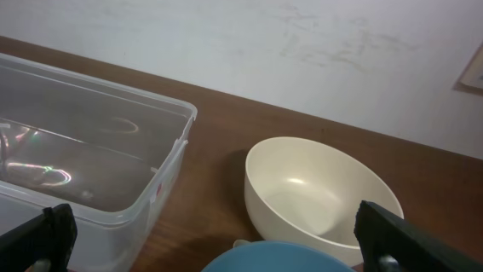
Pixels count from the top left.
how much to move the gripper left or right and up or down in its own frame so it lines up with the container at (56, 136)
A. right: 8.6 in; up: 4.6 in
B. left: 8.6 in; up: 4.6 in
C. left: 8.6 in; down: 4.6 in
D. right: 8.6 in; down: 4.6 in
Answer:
C.
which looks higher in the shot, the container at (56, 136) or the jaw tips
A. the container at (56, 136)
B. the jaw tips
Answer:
A.
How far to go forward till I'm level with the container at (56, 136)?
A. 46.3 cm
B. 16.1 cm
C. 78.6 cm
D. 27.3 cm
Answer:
D.
